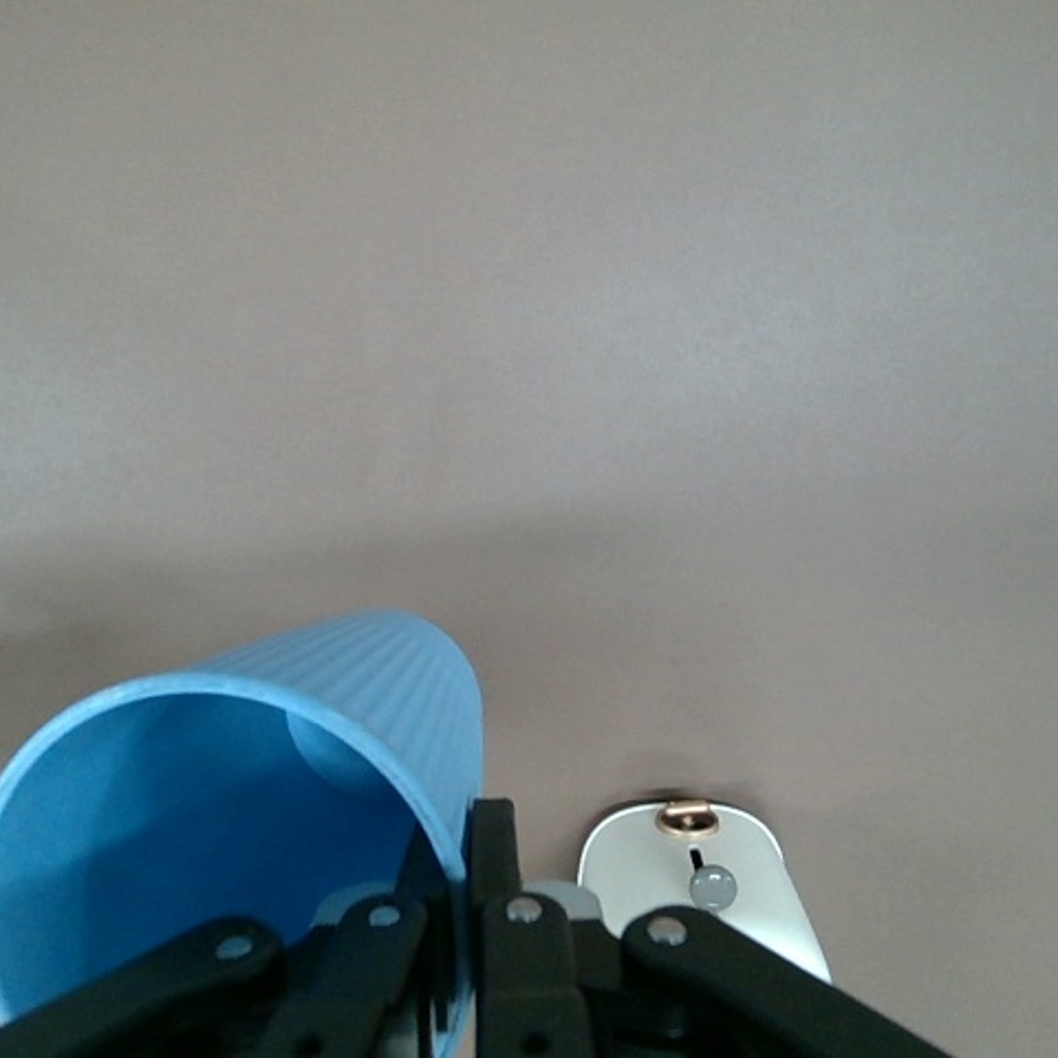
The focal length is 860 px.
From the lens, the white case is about 19.8 inches away.
